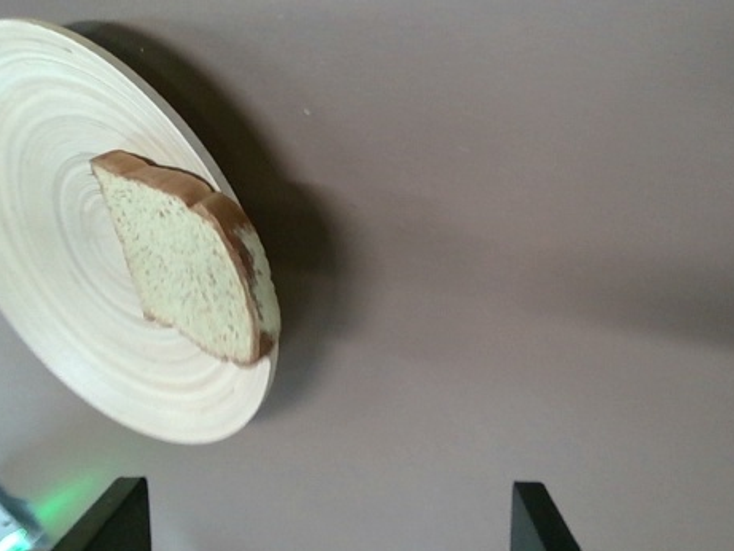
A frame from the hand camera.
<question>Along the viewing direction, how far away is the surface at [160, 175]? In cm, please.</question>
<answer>That's 32.5 cm.</answer>
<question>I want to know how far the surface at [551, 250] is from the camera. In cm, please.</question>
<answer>Estimated at 28.2 cm.</answer>
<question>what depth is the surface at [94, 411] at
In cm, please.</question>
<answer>The surface at [94, 411] sits about 57.5 cm away.</answer>
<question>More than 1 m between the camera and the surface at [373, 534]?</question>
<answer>No.</answer>
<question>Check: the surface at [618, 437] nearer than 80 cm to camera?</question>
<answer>Yes.</answer>
